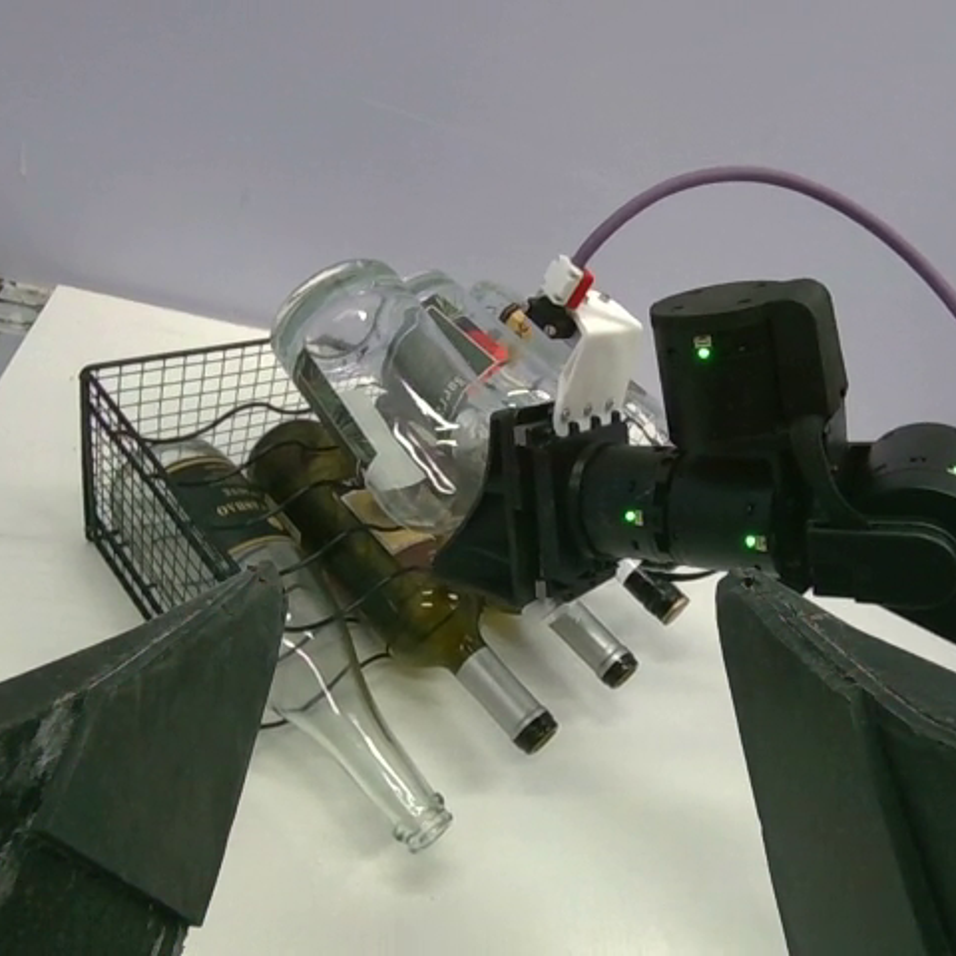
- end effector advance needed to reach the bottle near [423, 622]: 17.2 centimeters
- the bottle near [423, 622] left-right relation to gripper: left
